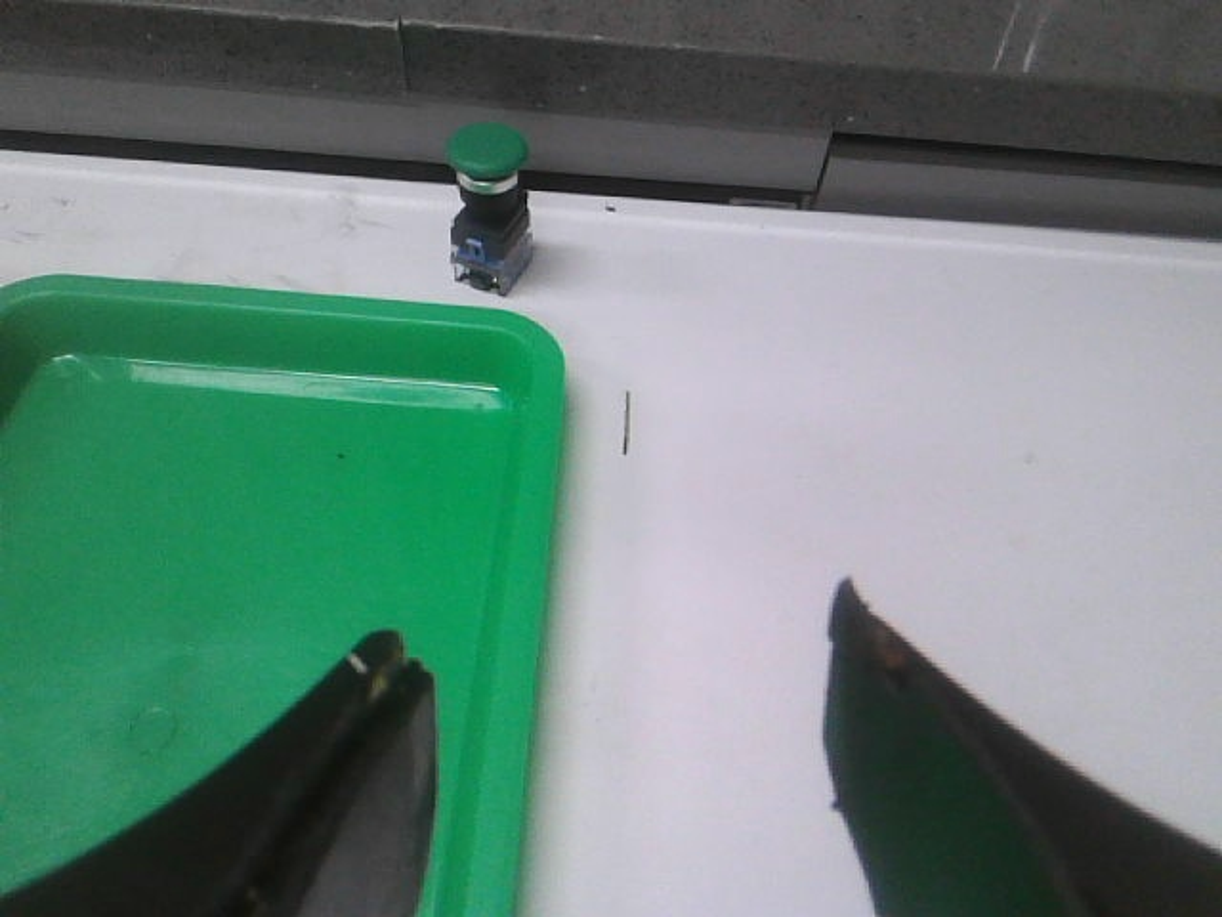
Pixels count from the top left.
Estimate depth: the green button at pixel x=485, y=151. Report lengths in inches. Around 16.8 in.
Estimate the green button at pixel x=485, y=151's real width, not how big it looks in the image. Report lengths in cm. Around 3.6 cm.
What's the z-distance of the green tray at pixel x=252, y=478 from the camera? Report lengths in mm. Around 395 mm.
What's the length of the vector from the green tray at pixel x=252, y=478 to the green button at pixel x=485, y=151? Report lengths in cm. Around 17.7 cm.
